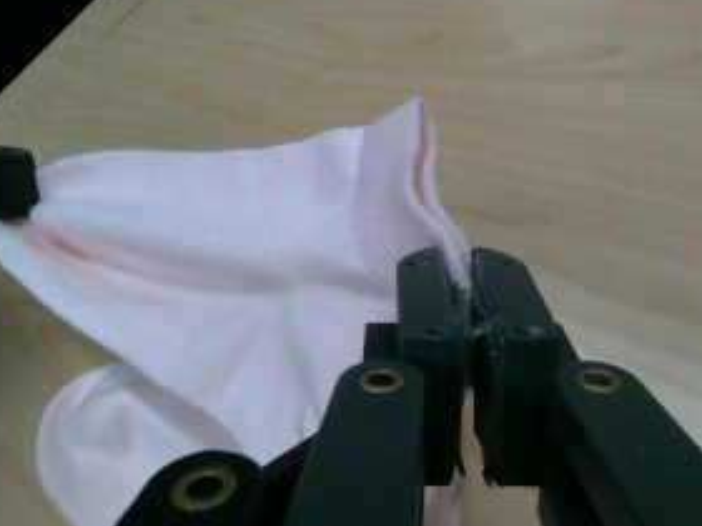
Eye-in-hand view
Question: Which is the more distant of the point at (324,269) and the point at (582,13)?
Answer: the point at (582,13)

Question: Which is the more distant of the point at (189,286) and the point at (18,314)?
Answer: the point at (18,314)

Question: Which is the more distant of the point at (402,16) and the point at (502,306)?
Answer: the point at (402,16)

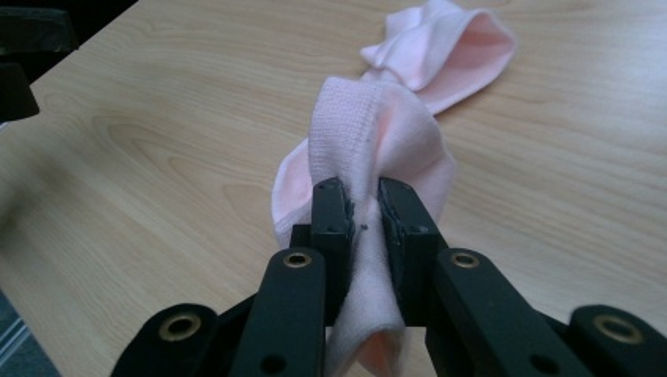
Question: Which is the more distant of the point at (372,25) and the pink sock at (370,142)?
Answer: the point at (372,25)

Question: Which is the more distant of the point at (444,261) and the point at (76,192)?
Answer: the point at (76,192)

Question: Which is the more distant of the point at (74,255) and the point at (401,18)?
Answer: the point at (401,18)

